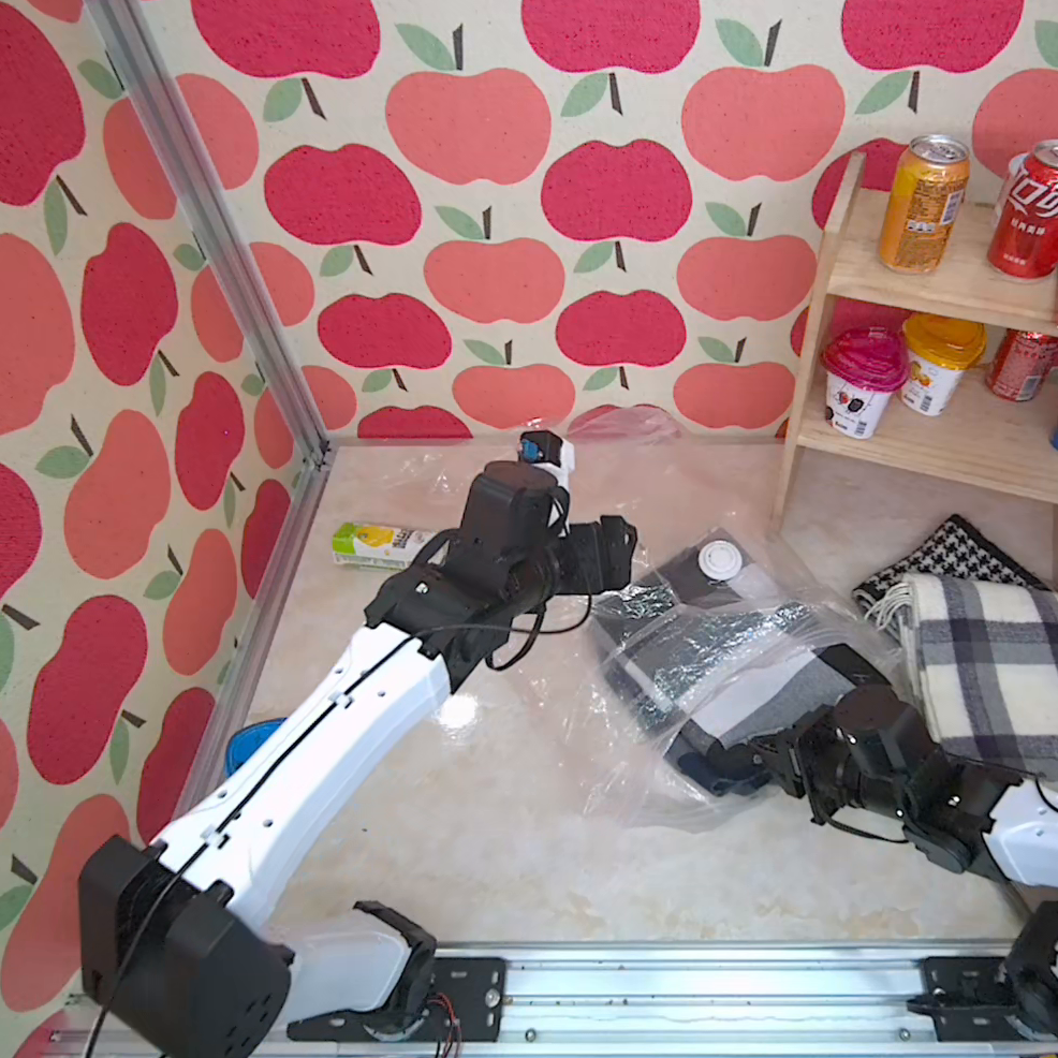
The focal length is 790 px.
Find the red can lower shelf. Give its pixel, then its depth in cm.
(1018, 365), 93.0 cm
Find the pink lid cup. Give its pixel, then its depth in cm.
(862, 365), 86.8 cm
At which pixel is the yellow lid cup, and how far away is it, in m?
(939, 349), 0.895 m
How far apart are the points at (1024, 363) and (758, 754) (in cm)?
55.2
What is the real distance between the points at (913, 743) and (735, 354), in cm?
67.1
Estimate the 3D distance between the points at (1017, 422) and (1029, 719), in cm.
35.5
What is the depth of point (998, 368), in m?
0.96
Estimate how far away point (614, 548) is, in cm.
69.6
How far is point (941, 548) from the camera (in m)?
1.05
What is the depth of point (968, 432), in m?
0.95
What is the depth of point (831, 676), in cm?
90.4
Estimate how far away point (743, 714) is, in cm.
89.4
